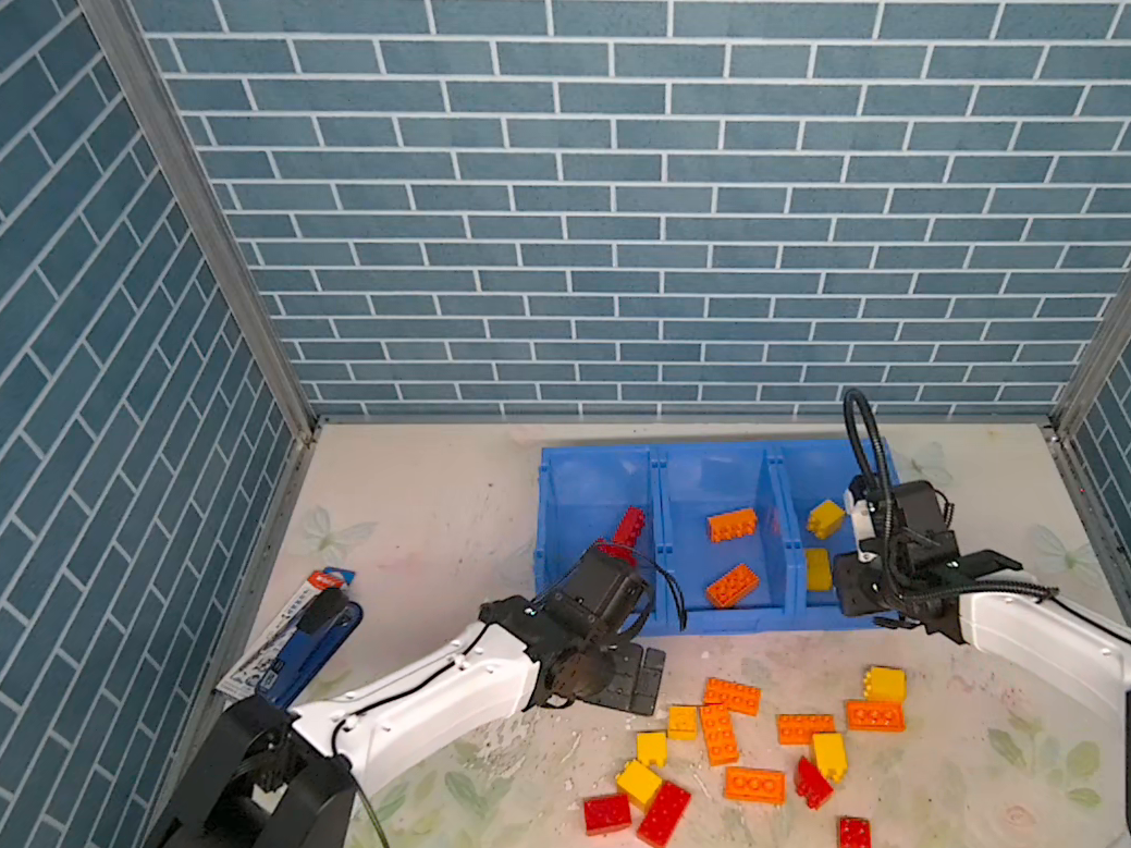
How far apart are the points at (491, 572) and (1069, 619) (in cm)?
70.9
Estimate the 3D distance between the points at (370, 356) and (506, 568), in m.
0.40
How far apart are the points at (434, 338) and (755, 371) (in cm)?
47.7
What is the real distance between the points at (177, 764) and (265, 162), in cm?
72.1
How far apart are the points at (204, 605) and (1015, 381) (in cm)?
119.2
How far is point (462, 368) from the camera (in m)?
1.22
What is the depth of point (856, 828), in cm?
84.9
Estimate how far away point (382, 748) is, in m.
0.48
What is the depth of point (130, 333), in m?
0.87
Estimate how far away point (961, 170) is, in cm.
97.0
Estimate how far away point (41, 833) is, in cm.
73.5
